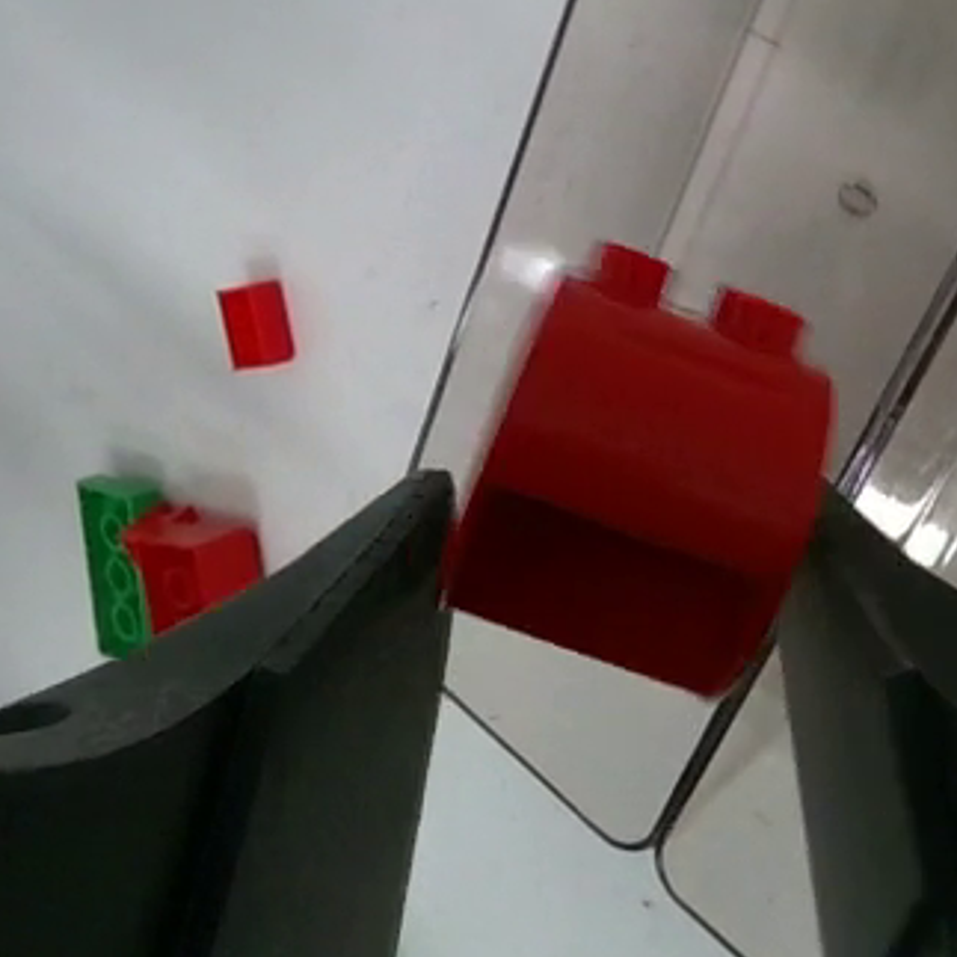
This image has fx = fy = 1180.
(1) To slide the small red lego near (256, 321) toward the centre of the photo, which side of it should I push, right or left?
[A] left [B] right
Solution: [A]
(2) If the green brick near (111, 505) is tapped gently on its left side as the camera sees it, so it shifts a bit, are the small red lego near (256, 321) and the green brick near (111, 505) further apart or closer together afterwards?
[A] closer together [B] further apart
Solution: [A]
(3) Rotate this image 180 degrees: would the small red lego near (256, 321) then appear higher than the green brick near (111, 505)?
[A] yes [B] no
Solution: [B]
